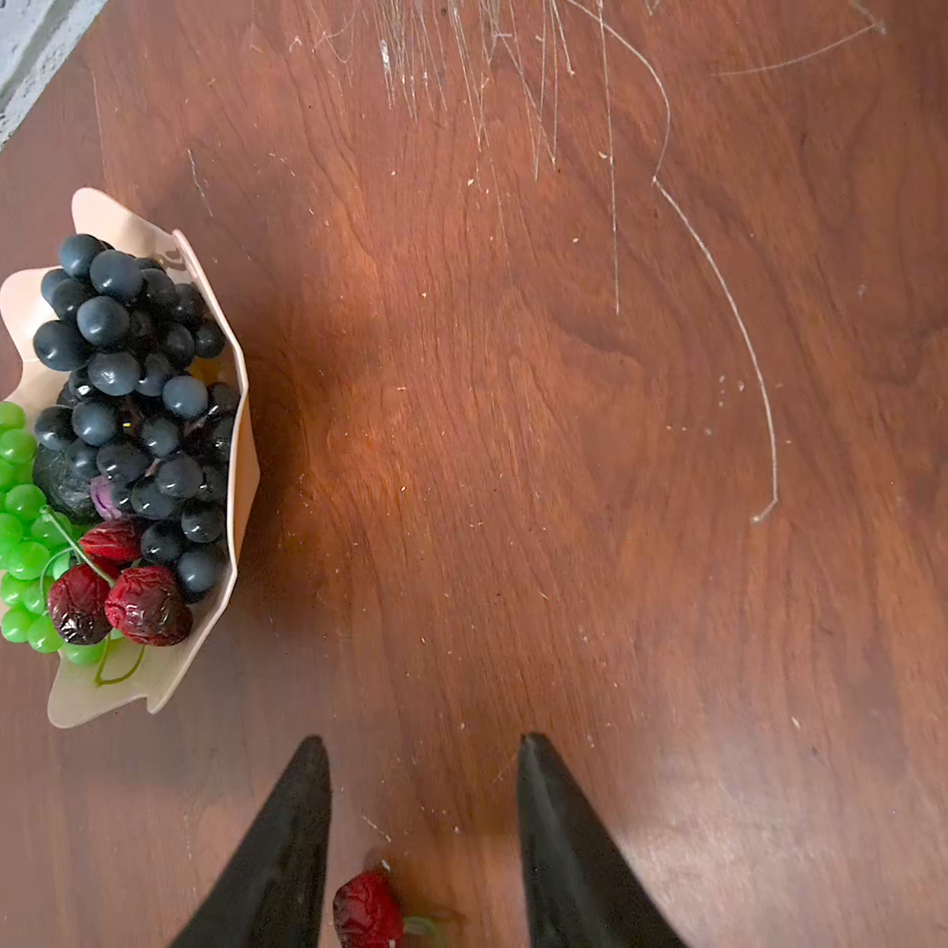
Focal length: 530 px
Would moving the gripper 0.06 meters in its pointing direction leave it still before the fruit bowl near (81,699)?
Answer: Yes.
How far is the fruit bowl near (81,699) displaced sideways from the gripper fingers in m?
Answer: Left 0.174 meters.
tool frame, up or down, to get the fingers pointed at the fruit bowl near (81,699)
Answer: Down.
